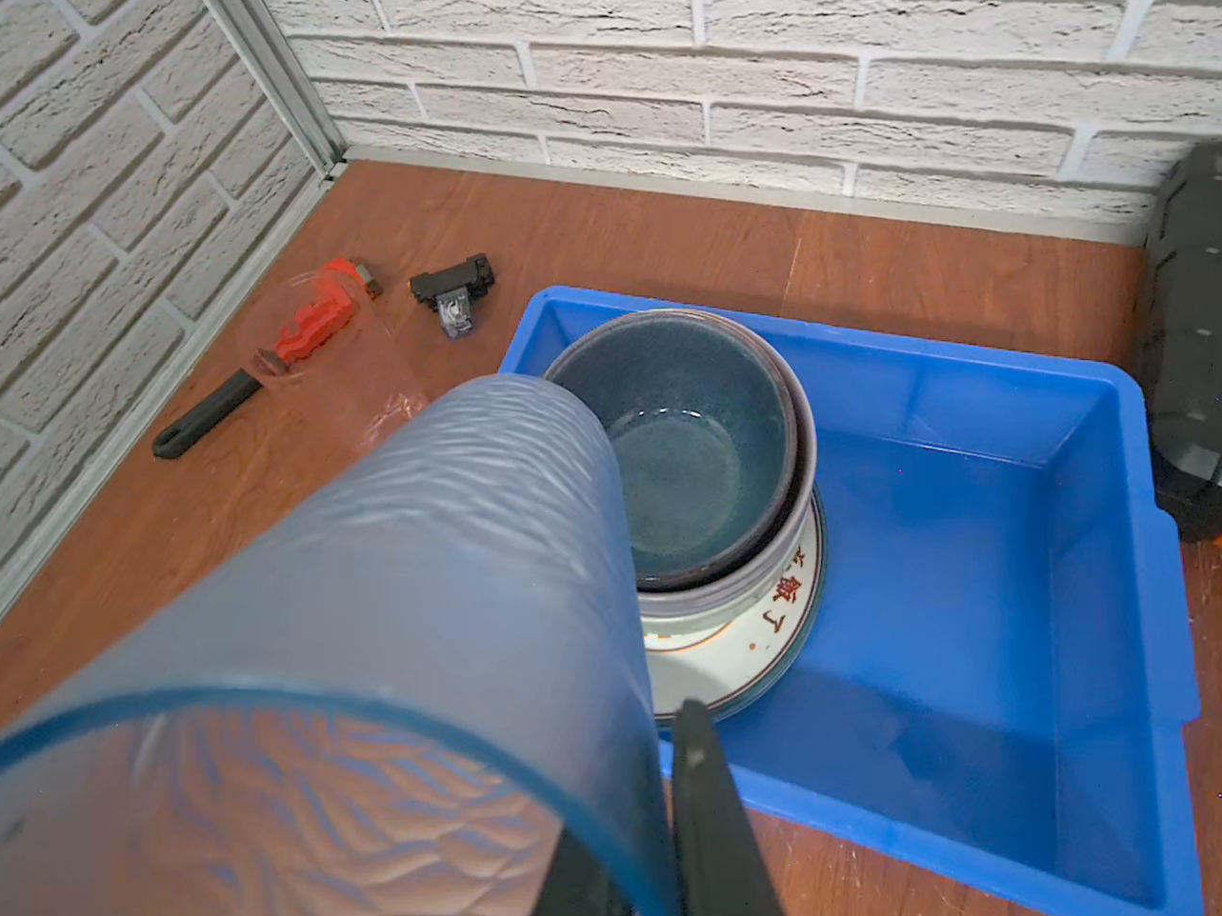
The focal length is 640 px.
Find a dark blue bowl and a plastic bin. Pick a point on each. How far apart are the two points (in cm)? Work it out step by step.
Dark blue bowl: at (673, 373), depth: about 37.0 cm
Plastic bin: at (966, 730), depth: about 35.2 cm
Gap across the image: about 24.5 cm
Depth gap = 37.0 - 35.2 = 1.8 cm
Straight-line distance = sqrt(gap across the image^2 + depth gap^2) = sqrt(24.5^2 + 1.8^2) = 24.6 cm
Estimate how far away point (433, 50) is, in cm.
62.7
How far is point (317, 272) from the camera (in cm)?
59.8
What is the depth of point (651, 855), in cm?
6.6
